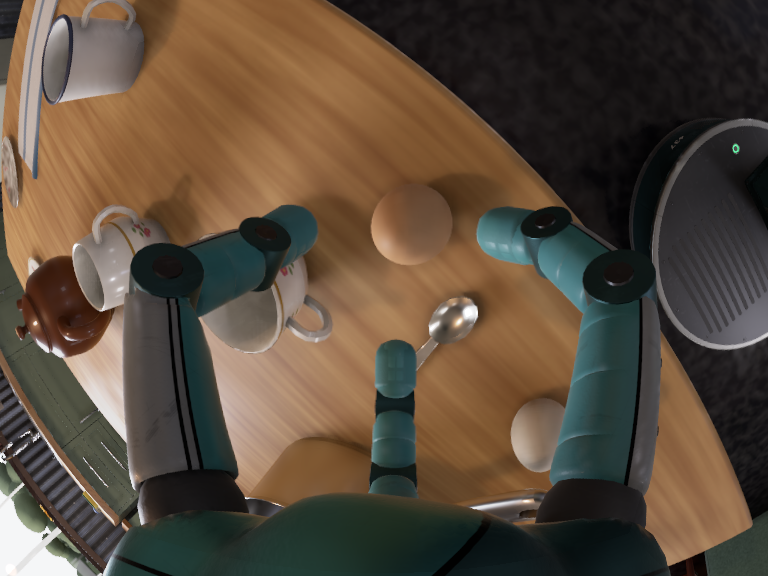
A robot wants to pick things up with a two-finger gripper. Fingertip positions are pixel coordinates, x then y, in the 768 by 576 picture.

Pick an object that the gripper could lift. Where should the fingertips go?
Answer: [[379, 174], [455, 265]]

